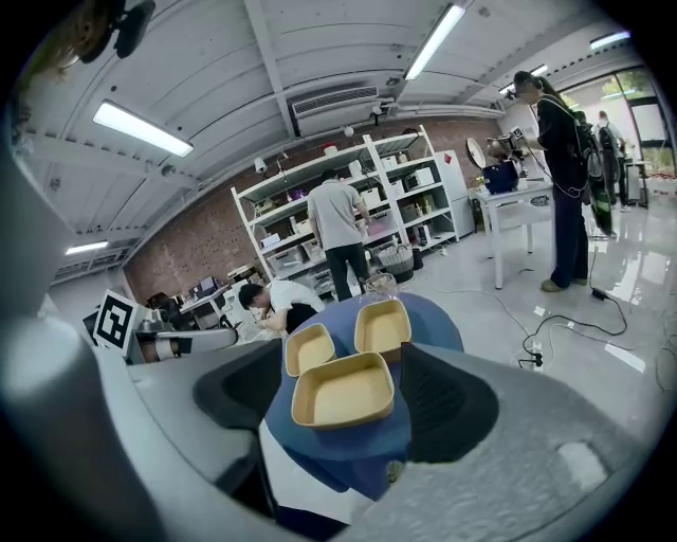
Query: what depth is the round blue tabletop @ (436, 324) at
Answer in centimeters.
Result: 31.6 cm
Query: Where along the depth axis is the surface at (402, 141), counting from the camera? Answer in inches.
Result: 78.8 in
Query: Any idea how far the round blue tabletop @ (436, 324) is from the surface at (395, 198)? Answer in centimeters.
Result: 208.2 cm
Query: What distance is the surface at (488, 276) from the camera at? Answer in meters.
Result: 1.223 m
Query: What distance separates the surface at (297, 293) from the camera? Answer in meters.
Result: 1.445 m
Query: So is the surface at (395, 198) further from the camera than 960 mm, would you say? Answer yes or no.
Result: yes
